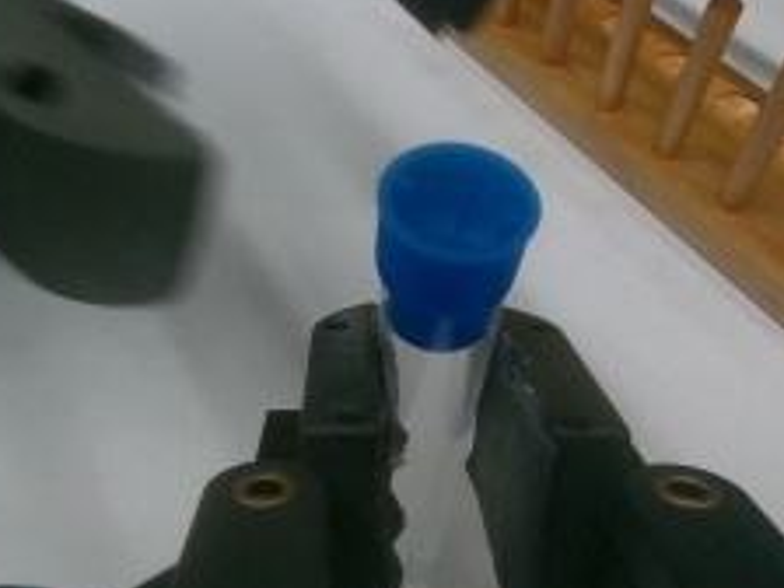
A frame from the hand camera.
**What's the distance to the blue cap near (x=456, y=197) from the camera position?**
7 centimetres

